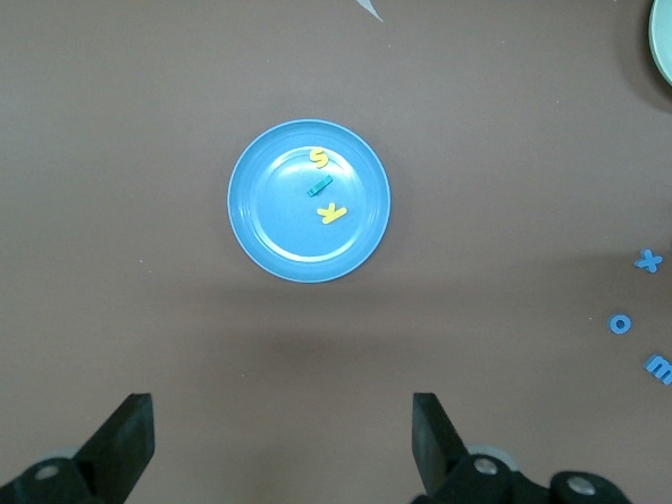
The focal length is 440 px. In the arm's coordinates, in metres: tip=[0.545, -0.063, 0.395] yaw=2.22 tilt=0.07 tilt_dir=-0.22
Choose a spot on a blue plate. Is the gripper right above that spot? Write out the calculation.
Blue plate: at (279, 186)
Spot straight below the gripper: (321, 243)
Gap right in the image ≈ -0.052 m
Gap up in the image ≈ 0.072 m
Image right, in the arm's axes = (cos(yaw), sin(yaw)) = (cos(2.22), sin(2.22)) = (-0.605, 0.797)
Image up, in the arm's axes = (-sin(yaw), cos(yaw)) = (-0.797, -0.605)
Move = gap right × image right + gap up × image up = -0.052 × (-0.605, 0.797) + 0.072 × (-0.797, -0.605) = (-0.026, -0.085) m
Target = tip + move = (0.545, -0.063) + (-0.026, -0.085) = (0.519, -0.148) m
Distance to move = √((-0.026)² + (-0.085)²) = 0.089 m
Lined up (within 0.02 m)? 0.089 ≥ 0.02, so no
